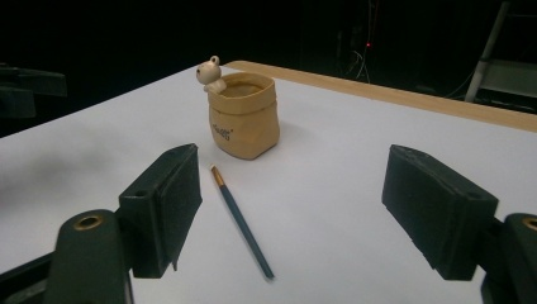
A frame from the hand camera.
Question: To grasp the tan cup, what opening width is needed? Give it in cm.
Answer: 7.5 centimetres

Question: Please report the distance between the lens and the tan cup. Give it in cm.
Answer: 27.6 centimetres

